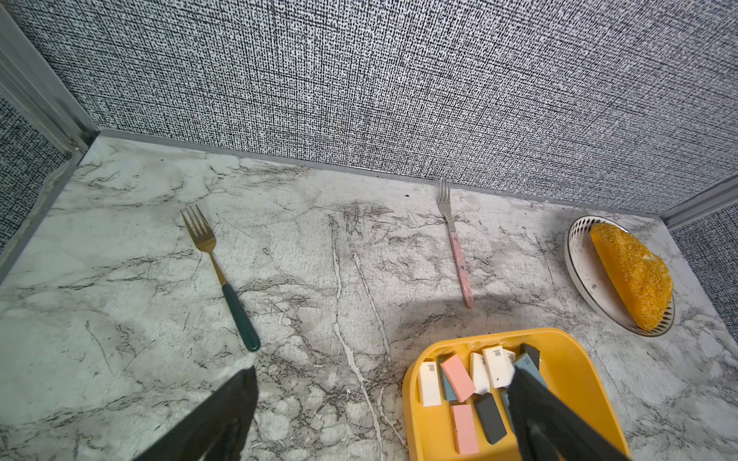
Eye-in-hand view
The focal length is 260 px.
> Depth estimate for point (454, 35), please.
roughly 31.5 cm
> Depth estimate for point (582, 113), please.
roughly 40.5 cm
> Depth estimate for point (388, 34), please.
roughly 31.3 cm
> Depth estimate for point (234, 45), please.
roughly 31.5 cm
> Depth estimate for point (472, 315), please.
roughly 37.1 cm
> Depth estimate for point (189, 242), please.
roughly 32.3 cm
